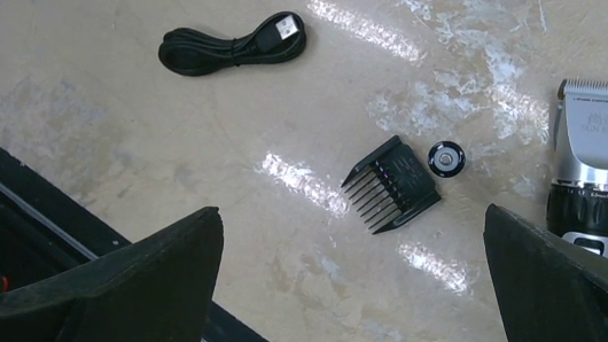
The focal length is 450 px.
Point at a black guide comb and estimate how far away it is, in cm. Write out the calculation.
Position in the image: (389, 186)
Endpoints: (358, 210), (421, 164)
Apparent size = √((421 − 358)² + (210 − 164)²) = 78 px
True size ≈ 5.3 cm
Depth = focal length × true size ÷ apparent size = 450 × 5.3 ÷ 78 = 30.6 cm
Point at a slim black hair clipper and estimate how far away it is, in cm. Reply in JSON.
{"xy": [598, 123], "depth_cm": 23.4}
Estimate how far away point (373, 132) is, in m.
0.300
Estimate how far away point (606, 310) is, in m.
0.076
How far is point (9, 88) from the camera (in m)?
0.392
